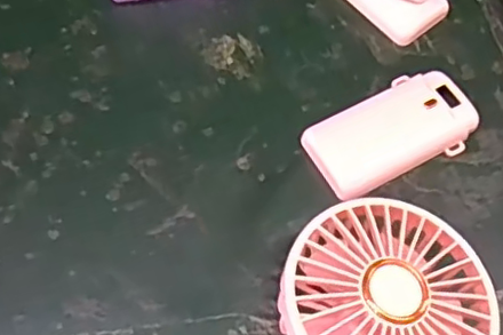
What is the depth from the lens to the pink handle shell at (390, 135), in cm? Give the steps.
Edges: (321, 174), (464, 93)
Real size parallel to the image plane: about 8.8 cm
Apparent size = sqrt((464 - 321)^2 + (174 - 93)^2) = 164 px
Focal length: about 660 px
Distance = focal length * real size / apparent size = 660 * 8.8 / 164 = 35.4 cm
